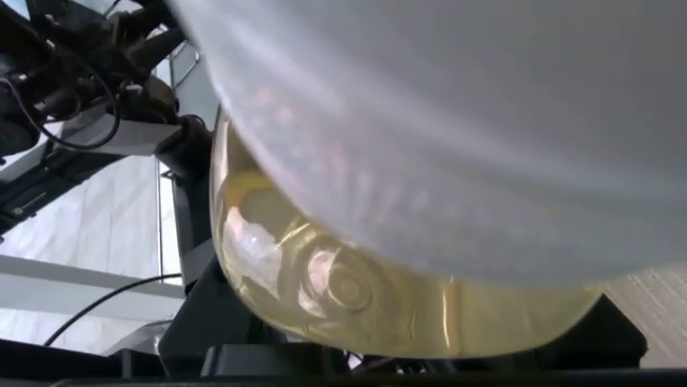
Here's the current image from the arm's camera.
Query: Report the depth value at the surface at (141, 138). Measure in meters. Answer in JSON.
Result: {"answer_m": 0.478}
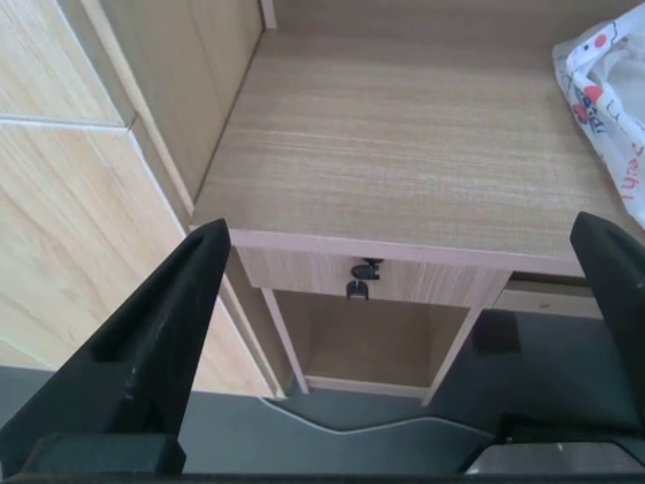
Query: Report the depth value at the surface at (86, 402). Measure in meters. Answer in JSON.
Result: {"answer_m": 0.076}
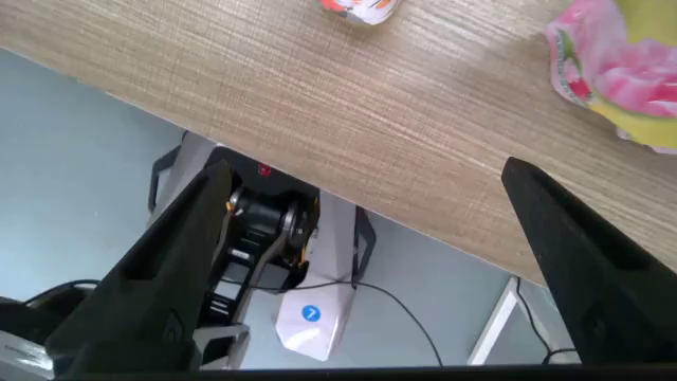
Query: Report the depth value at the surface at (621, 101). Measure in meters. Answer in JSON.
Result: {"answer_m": 0.178}
